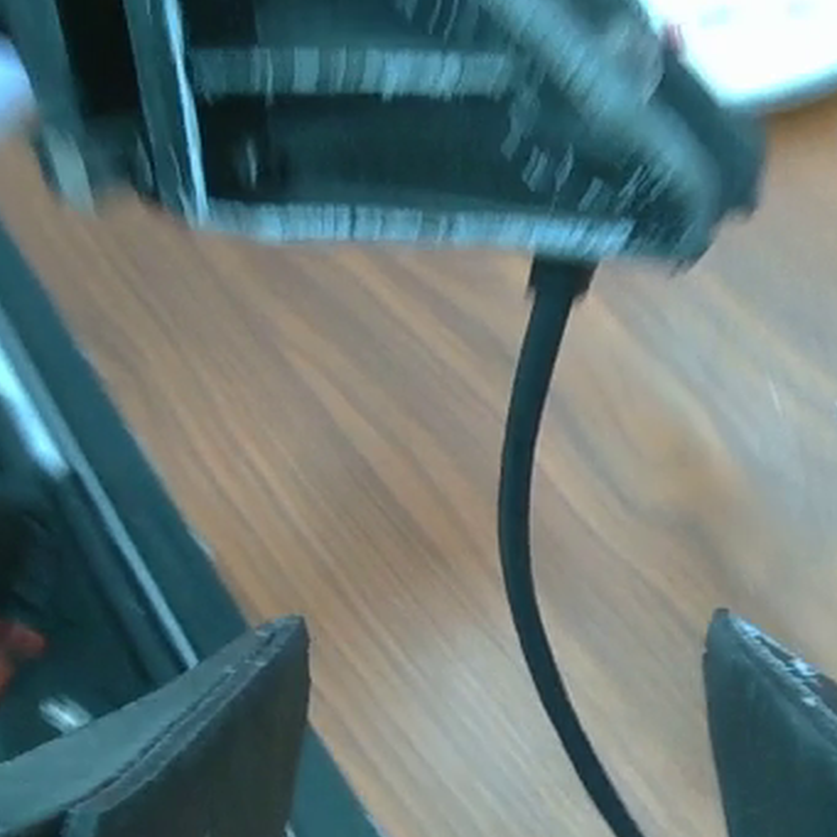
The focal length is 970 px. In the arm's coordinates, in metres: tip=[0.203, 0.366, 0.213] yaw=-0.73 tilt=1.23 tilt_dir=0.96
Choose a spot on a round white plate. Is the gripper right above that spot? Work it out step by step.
Round white plate: at (781, 8)
Where the gripper would land: (698, 757)
Gap right in the image ≈ 0.057 m
Gap up in the image ≈ 0.284 m
Image right, in the arm's axes = (cos(yaw), sin(yaw)) = (cos(-0.73), sin(-0.73)) = (0.745, -0.667)
Image up, in the arm's axes = (-sin(yaw), cos(yaw)) = (0.667, 0.745)
Move = gap right * image right + gap up * image up = 0.057 * (0.745, -0.667) + 0.284 * (0.667, 0.745) = (0.232, 0.174) m
Goal = tip + move = (0.203, 0.366) + (0.232, 0.174) = (0.435, 0.540) m
Length of the move = sqrt(0.232^2 + 0.174^2) = 0.290 m
Lined up (within 0.02 m)? 0.290 >= 0.02, so no
